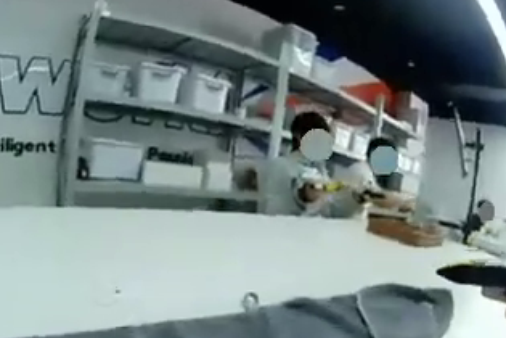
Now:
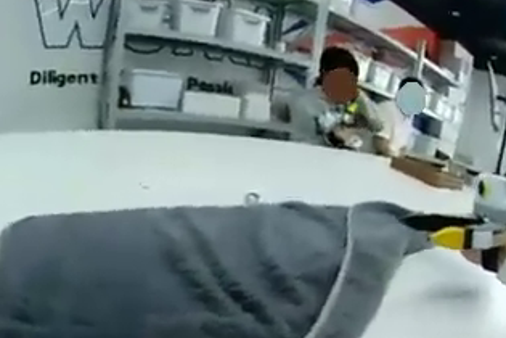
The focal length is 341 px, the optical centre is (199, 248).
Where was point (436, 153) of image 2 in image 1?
[399, 207]
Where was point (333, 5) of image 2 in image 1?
[293, 67]
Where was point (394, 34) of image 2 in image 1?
[352, 91]
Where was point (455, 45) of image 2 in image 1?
[411, 96]
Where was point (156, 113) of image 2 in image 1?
[116, 185]
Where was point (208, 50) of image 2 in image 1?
[168, 118]
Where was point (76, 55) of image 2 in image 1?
[34, 122]
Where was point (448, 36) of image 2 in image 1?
[404, 87]
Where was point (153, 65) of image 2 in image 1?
[113, 134]
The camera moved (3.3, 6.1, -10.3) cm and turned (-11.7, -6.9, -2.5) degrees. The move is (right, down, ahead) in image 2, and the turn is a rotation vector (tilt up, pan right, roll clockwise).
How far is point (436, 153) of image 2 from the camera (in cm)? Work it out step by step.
In image 1: (399, 207)
Lens distortion: too large to triangulate
Depth ≈ 368.1 cm
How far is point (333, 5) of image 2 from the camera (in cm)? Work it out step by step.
In image 1: (293, 67)
Lens distortion: too large to triangulate
Depth ≈ 211.6 cm
